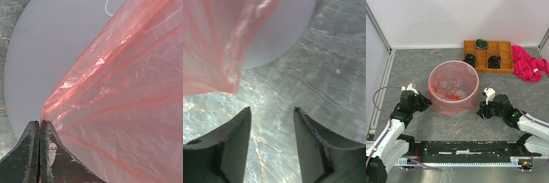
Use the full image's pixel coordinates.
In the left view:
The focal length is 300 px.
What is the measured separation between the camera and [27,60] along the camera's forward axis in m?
0.21

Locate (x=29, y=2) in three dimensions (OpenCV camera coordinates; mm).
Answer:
(-49, -70, 229)

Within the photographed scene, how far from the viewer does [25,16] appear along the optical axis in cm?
22.1

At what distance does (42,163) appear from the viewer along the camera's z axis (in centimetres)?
9.3

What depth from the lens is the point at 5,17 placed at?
0.22 metres

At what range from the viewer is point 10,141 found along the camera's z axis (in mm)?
237

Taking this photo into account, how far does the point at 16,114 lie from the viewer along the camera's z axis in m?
0.22

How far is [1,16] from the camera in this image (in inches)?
8.42

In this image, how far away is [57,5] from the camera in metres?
0.20

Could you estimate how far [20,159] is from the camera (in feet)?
0.30
